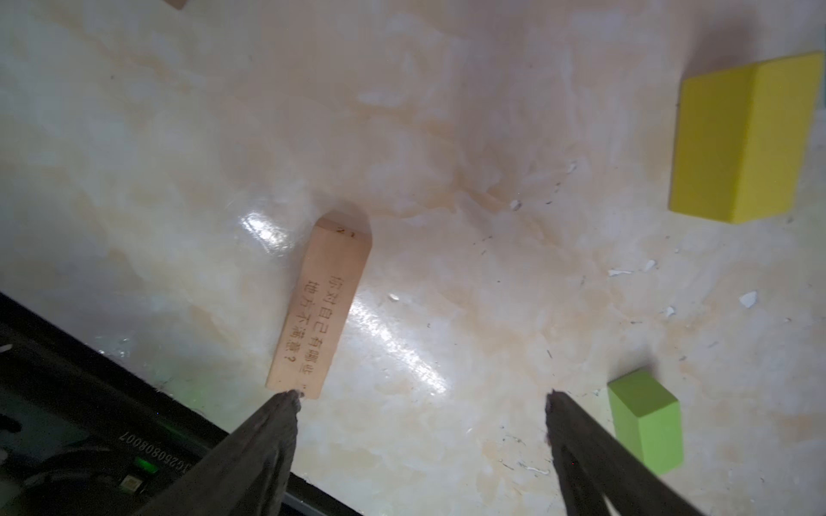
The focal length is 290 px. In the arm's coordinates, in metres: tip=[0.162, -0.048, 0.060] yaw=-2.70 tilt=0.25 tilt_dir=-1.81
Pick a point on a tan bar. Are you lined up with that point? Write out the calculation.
Tan bar: at (322, 308)
Going straight down, the gripper lands at: (399, 324)
Offset right in the image ≈ -0.033 m
Offset up in the image ≈ 0.018 m
Image right, in the arm's axes = (cos(yaw), sin(yaw)) = (cos(-2.70), sin(-2.70)) = (-0.904, -0.427)
Image up, in the arm's axes = (-sin(yaw), cos(yaw)) = (0.427, -0.904)
Move = offset right × image right + offset up × image up = -0.033 × (-0.904, -0.427) + 0.018 × (0.427, -0.904) = (0.038, -0.002) m
New position = tip + move = (0.162, -0.048) + (0.038, -0.002) = (0.200, -0.050) m
Distance to move = √(0.038² + (-0.002)²) = 0.038 m
Lined up (within 0.02 m)? 0.038 ≥ 0.02, so no
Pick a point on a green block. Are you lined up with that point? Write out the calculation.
Green block: at (648, 423)
Going straight down, the gripper lands at: (399, 324)
Offset right in the image ≈ 0.130 m
Offset up in the image ≈ -0.054 m
Image right, in the arm's axes = (cos(yaw), sin(yaw)) = (cos(-2.70), sin(-2.70)) = (-0.904, -0.427)
Image up, in the arm's axes = (-sin(yaw), cos(yaw)) = (0.427, -0.904)
Move = offset right × image right + offset up × image up = 0.130 × (-0.904, -0.427) + (-0.054) × (0.427, -0.904) = (-0.141, -0.007) m
New position = tip + move = (0.162, -0.048) + (-0.141, -0.007) = (0.021, -0.055) m
Distance to move = √((-0.141)² + (-0.007)²) = 0.141 m
Lined up (within 0.02 m)? 0.141 ≥ 0.02, so no
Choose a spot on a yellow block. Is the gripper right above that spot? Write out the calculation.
Yellow block: at (742, 142)
Going straight down, the gripper lands at: (399, 324)
Offset right in the image ≈ 0.134 m
Offset up in the image ≈ 0.079 m
Image right, in the arm's axes = (cos(yaw), sin(yaw)) = (cos(-2.70), sin(-2.70)) = (-0.904, -0.427)
Image up, in the arm's axes = (-sin(yaw), cos(yaw)) = (0.427, -0.904)
Move = offset right × image right + offset up × image up = 0.134 × (-0.904, -0.427) + 0.079 × (0.427, -0.904) = (-0.087, -0.129) m
New position = tip + move = (0.162, -0.048) + (-0.087, -0.129) = (0.075, -0.177) m
Distance to move = √((-0.087)² + (-0.129)²) = 0.156 m
Lined up (within 0.02 m)? 0.156 ≥ 0.02, so no
